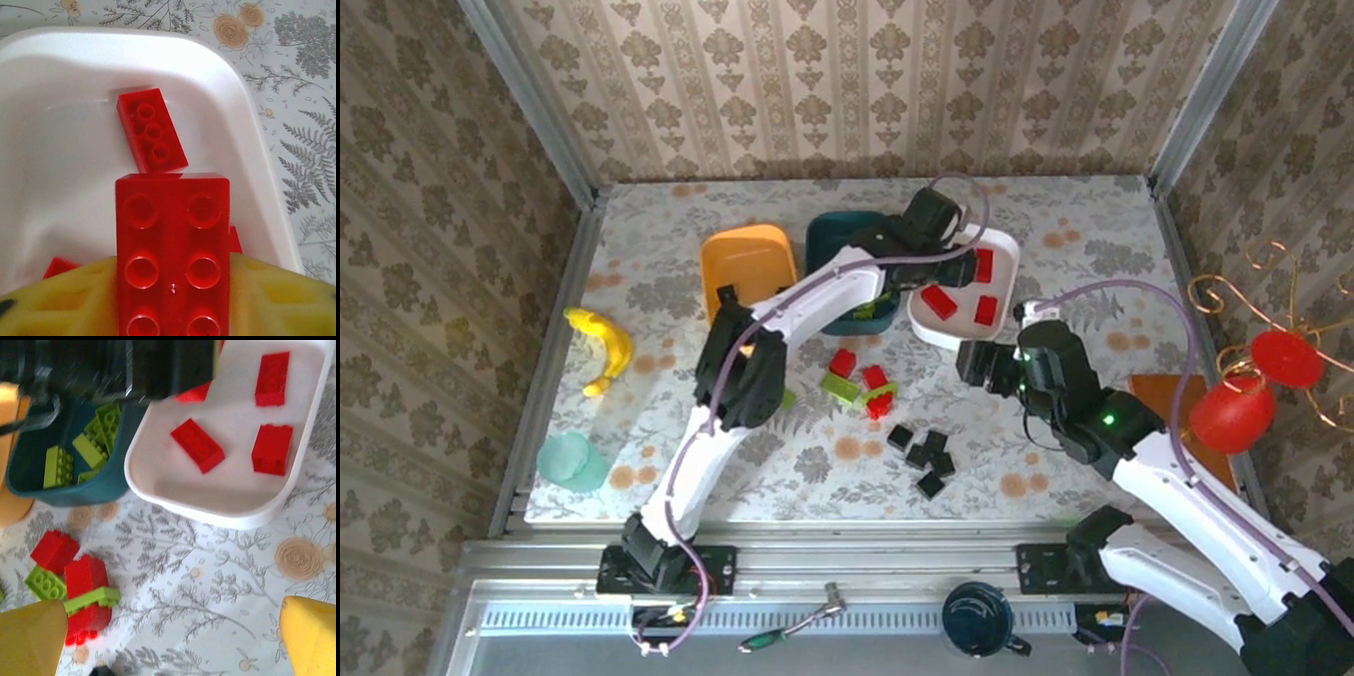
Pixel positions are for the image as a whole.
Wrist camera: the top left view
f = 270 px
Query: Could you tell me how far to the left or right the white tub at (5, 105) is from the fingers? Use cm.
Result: Left by 9.5 cm
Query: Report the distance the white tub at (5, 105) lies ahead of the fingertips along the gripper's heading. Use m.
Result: Around 0.084 m
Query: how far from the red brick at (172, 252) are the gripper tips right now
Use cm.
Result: Around 2.3 cm
